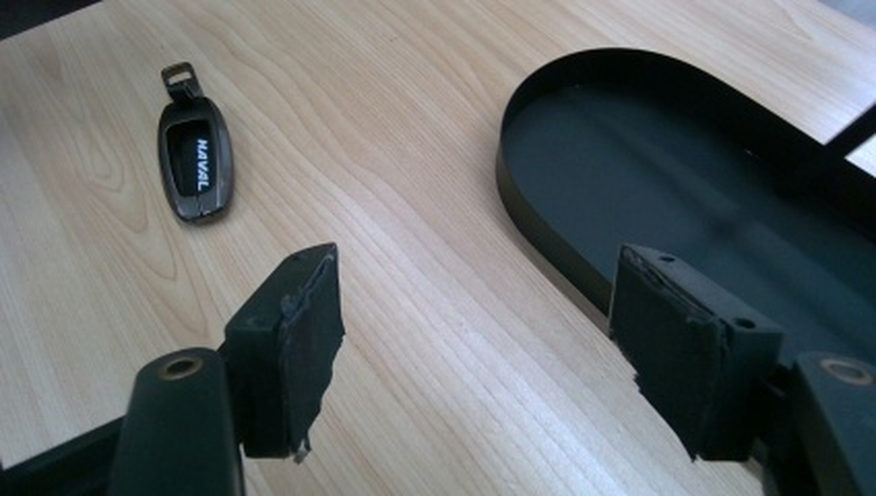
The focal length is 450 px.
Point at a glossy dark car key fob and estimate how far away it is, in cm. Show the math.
Pixel: (195, 160)
Edges: (159, 146), (227, 138)
Size in the image = √((227 − 159)² + (146 − 138)²) = 68 px
Physical size ≈ 3.9 cm
Distance from the camera = focal length × physical size ÷ size in the image = 450 × 3.9 ÷ 68 = 25.8 cm
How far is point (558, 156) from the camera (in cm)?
28.0
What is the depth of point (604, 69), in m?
0.29
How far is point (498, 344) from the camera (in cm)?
22.8
